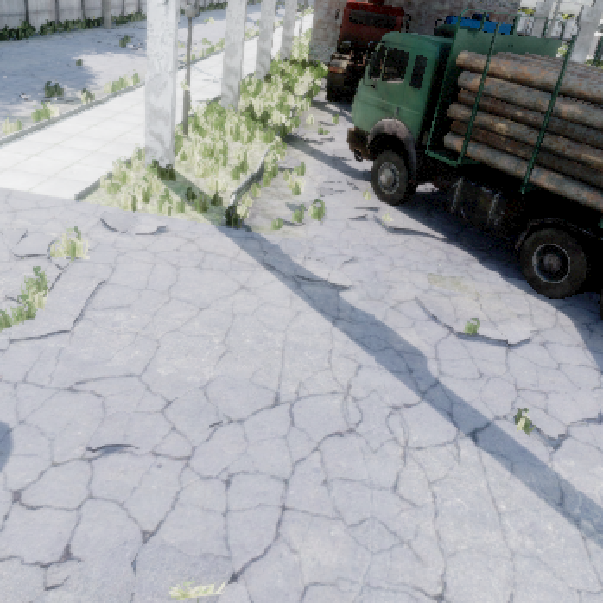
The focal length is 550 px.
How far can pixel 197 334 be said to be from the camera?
761 centimetres

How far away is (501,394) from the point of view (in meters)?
7.44

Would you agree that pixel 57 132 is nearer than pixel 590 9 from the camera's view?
Yes

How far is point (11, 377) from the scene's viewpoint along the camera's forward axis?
6418 millimetres

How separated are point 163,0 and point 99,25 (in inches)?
1069

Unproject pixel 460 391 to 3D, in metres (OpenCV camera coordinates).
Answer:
(2.06, 1.13, 7.38)

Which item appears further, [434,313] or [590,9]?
[590,9]

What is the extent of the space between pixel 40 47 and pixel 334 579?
27.0m

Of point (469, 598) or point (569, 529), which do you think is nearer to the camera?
point (469, 598)

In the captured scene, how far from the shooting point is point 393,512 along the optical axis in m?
5.64

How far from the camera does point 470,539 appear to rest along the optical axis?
5.51 metres

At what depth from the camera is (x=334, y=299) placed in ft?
29.2

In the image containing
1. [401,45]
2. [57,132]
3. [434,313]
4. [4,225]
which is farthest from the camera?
[57,132]

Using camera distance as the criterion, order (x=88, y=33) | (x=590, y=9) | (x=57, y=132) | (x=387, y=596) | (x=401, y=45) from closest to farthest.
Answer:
1. (x=387, y=596)
2. (x=401, y=45)
3. (x=57, y=132)
4. (x=590, y=9)
5. (x=88, y=33)

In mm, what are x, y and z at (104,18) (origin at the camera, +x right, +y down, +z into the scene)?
(-12003, -17289, 31897)

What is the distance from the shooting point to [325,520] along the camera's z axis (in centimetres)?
544

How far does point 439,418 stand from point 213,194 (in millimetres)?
7304

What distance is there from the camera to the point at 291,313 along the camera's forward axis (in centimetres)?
837

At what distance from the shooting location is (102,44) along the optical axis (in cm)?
2746

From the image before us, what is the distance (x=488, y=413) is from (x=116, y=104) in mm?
15431

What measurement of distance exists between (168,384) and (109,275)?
2718mm

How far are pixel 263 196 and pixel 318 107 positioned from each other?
1028cm

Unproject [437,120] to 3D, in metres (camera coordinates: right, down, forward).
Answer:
(2.72, -3.67, 10.82)
